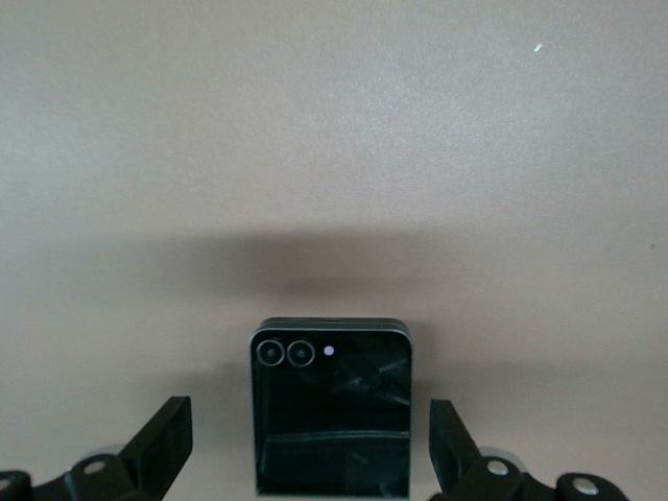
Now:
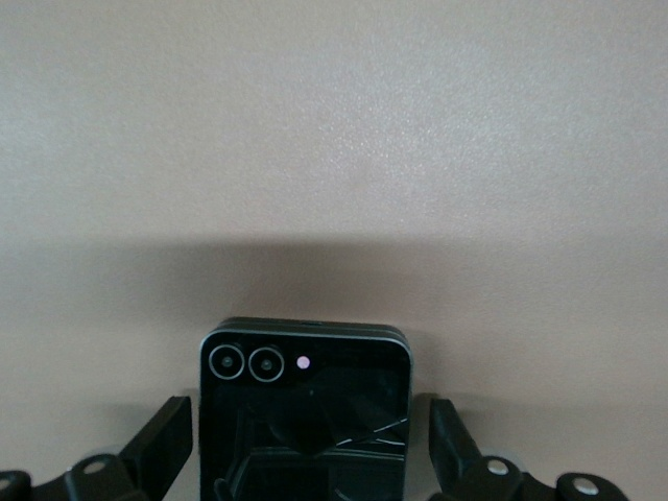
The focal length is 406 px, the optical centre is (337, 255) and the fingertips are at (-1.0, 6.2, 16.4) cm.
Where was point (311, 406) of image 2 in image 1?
[336, 386]
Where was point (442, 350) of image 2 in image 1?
[441, 329]
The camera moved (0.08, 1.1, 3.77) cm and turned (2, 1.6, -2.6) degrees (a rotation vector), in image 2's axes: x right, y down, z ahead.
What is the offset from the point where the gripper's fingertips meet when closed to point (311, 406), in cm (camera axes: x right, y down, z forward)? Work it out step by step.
Same point in image 1: (336, 386)
Lens distortion: small
Corrected for the turn = (336, 386) rotated by (-2, -1.6, 2.6) degrees = (318, 401)
Shift in x = 318 − 311 = 7 px, too small to triangulate
Depth ≈ 13.4 cm
Right of the camera = (x − centre x) × depth / focal length = (311 − 337) × 13.4 / 406 = -0.9 cm
Down from the camera = (y − centre y) × depth / focal length = (406 − 255) × 13.4 / 406 = 5.0 cm
From the fingertips = (right, down, depth) − fingertips = (-0.9, 5.0, 13.4) − (-1.0, 6.2, 16.4) = (0.1, -1.2, -3.0) cm
Between the fingers? maybe
